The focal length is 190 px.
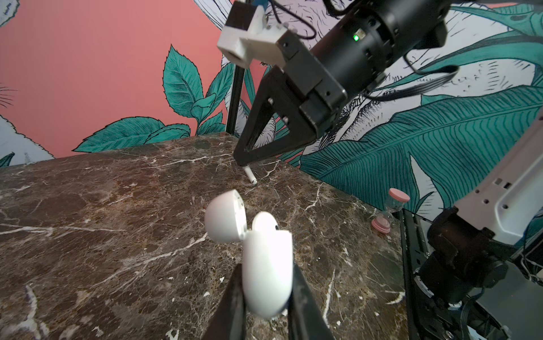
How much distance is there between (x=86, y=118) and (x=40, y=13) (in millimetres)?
198

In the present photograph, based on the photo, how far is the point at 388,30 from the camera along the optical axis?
141mm

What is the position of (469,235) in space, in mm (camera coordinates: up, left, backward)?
(-99, -301, -282)

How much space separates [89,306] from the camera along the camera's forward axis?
21.8 cm

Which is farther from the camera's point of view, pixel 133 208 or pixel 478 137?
pixel 478 137

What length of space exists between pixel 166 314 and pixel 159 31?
0.63m

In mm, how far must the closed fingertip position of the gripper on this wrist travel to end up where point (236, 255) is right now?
252

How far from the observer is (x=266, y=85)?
16.5 centimetres

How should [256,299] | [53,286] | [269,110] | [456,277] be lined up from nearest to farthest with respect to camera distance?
[256,299], [269,110], [53,286], [456,277]

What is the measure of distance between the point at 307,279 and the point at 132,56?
642mm

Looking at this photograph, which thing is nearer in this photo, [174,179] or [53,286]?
[53,286]

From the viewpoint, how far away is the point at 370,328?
0.899 feet

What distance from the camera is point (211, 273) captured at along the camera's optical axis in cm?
28.7

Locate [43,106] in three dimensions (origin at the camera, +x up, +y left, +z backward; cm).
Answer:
(11.4, 47.4, -40.5)

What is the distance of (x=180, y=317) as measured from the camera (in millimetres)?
231

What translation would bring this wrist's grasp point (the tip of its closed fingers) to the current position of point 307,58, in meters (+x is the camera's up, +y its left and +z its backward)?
(0.120, -0.030, -0.040)

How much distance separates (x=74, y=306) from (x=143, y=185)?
0.23 meters

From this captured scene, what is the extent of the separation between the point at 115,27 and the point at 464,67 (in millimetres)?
863

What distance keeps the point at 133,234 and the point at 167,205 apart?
0.08 metres

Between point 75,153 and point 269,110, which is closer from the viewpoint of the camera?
point 269,110

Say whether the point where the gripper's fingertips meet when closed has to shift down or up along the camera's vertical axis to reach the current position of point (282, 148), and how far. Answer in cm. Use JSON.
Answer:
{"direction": "up", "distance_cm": 6.4}

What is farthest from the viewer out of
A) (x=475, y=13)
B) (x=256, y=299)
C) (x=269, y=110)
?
(x=475, y=13)

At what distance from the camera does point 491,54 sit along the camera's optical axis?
17.80 inches

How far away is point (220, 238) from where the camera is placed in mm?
78

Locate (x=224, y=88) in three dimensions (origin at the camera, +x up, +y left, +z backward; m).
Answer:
(0.297, 0.176, -0.806)

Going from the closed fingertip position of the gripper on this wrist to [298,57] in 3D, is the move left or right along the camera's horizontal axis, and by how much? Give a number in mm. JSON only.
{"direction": "right", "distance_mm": 24}

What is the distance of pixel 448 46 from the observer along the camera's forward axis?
485mm
